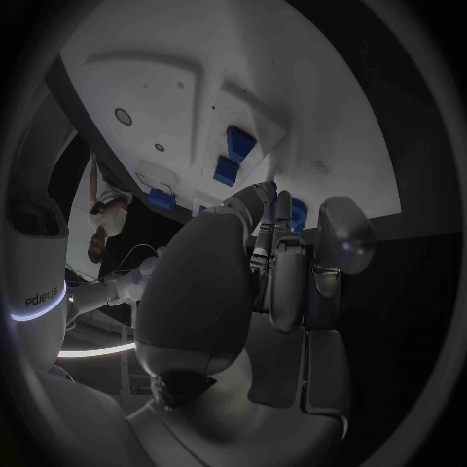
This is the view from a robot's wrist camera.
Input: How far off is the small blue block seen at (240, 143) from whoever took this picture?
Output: approx. 91 millimetres
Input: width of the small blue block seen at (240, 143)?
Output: approx. 17 millimetres
